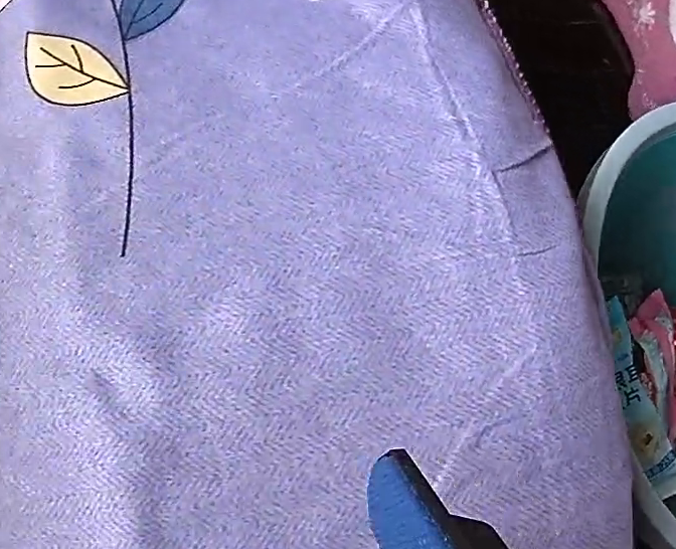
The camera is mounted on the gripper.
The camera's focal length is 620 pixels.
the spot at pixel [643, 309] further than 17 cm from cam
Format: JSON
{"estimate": true}

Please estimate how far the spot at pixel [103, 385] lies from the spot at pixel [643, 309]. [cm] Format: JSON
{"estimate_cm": 34.9}

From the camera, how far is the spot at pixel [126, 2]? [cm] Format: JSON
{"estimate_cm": 22.5}

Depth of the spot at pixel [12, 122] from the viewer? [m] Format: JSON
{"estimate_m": 0.203}

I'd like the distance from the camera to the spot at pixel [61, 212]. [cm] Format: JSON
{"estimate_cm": 18.8}

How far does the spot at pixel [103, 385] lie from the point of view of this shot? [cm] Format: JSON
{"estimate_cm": 17.0}

